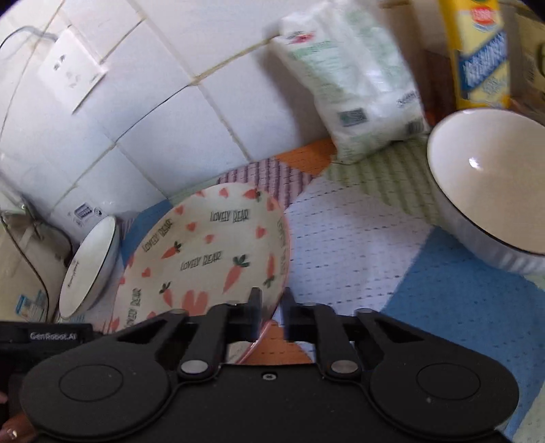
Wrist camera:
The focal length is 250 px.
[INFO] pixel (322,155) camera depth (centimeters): 26
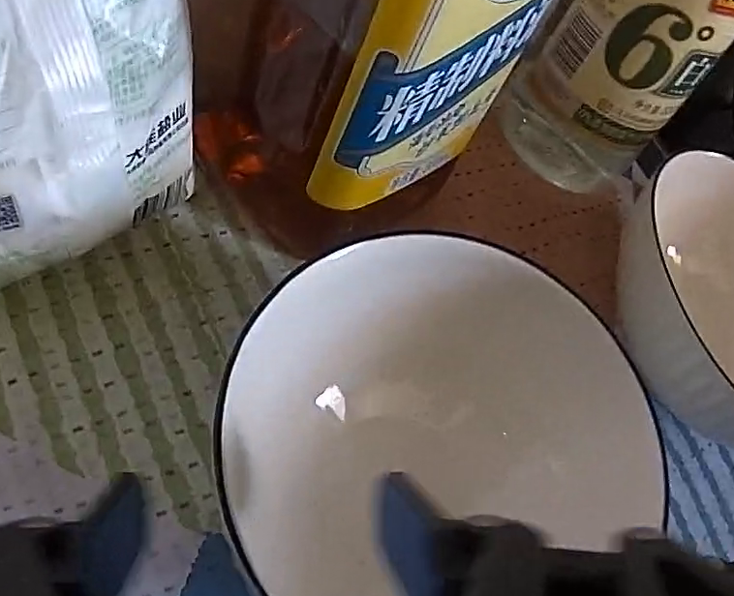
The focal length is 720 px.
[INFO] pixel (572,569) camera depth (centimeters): 9
